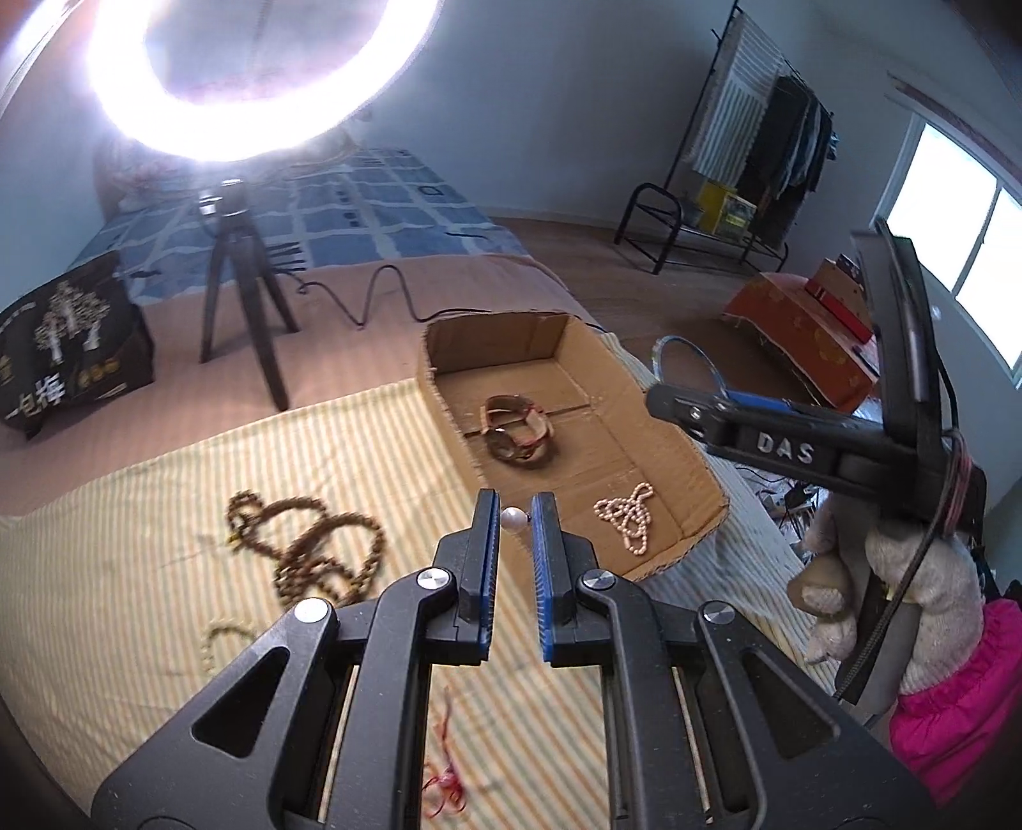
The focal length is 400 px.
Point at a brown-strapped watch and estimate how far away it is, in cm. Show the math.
Location: (505, 447)
Endpoints: (482, 429), (552, 429)
Size in the image = 552 - 482 = 70 px
Real size ≈ 6.0 cm
Distance from the camera = focal length · real size / size in the image = 400 · 6.0 / 70 = 34.3 cm
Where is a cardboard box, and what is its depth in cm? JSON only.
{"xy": [548, 358], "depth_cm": 43.3}
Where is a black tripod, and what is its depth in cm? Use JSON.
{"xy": [239, 243], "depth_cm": 24.0}
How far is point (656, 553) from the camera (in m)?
0.288
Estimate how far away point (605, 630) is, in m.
0.068
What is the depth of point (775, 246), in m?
1.946
